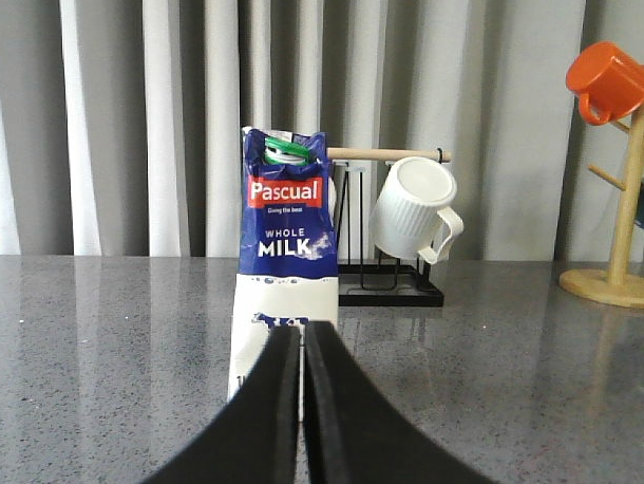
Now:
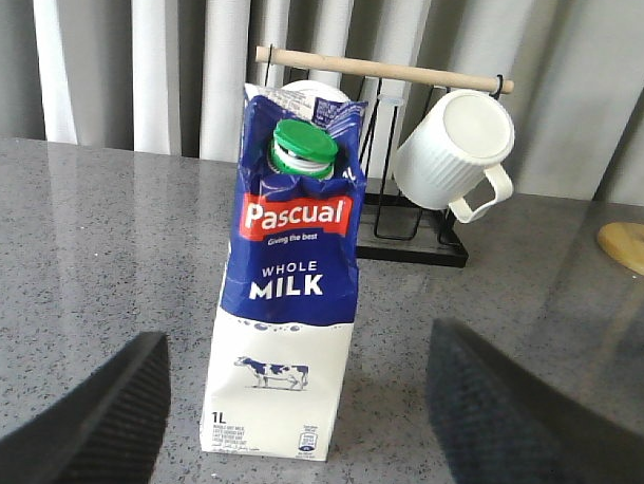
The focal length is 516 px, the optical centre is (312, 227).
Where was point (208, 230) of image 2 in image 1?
[219, 298]
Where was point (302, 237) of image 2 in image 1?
[291, 210]
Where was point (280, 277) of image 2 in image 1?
[279, 239]
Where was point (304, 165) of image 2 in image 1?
[287, 158]
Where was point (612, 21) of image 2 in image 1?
[527, 111]
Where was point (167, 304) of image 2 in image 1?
[190, 342]
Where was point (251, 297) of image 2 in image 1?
[260, 255]
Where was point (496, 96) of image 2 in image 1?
[439, 162]
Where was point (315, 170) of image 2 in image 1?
[295, 162]
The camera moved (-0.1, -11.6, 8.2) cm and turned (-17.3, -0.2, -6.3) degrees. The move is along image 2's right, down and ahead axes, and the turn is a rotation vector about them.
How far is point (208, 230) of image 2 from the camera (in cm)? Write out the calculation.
Match in image 1: (219, 298)
Lens distortion: small
Without the rotation = (219, 298) rotated by (17.3, 0.2, 6.3) degrees = (222, 131)
Disparity in y = 131 − 230 = -99 px
Pixels from centre = 131 − 227 = -96 px
Depth = (focal length × move down − pixels from centre × move ahead) ÷ disparity = (516 × (-11.6) − (-96) × 8.2) ÷ (-99) = (-5985.6 − (-787.2)) ÷ (-99) = -5198.4 ÷ (-99) = 52.5 cm
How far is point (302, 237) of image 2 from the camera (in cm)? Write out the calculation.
Match in image 1: (291, 210)
Lens distortion: small
Without the rotation = (291, 210) rotated by (17.3, 0.2, 6.3) degrees = (303, 45)
Disparity in y = 45 − 237 = -192 px
Pixels from centre = 45 − 227 = -182 px
Depth = (focal length × move down − pixels from centre × move ahead) ÷ disparity = (516 × (-11.6) − (-182) × 8.2) ÷ (-192) = (-5985.6 − (-1492.4)) ÷ (-192) = -4493.2 ÷ (-192) = 23.4 cm
